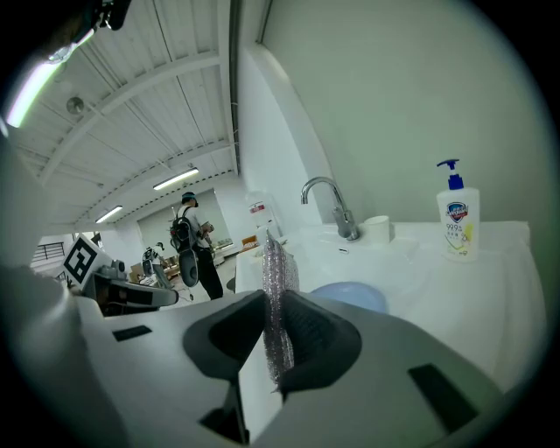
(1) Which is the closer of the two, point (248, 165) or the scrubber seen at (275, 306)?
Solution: scrubber seen at (275, 306)
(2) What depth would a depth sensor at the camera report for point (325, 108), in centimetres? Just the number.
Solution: 54.8
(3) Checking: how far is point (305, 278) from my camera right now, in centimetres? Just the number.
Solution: 56.8
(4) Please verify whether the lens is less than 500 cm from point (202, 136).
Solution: yes
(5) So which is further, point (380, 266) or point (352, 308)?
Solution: point (380, 266)
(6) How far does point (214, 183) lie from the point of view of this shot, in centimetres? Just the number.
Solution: 369.0
